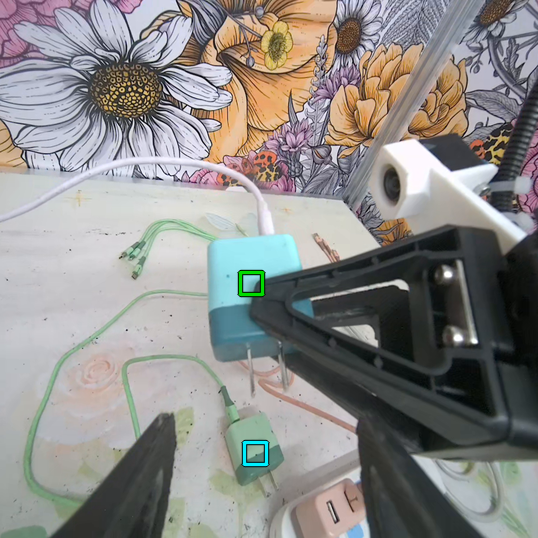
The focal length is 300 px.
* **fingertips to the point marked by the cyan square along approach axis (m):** 0.108
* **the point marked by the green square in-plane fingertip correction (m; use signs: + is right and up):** [-0.005, 0.026]
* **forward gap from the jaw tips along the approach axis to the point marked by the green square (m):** 0.042
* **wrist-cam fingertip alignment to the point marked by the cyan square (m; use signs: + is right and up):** [-0.010, -0.181]
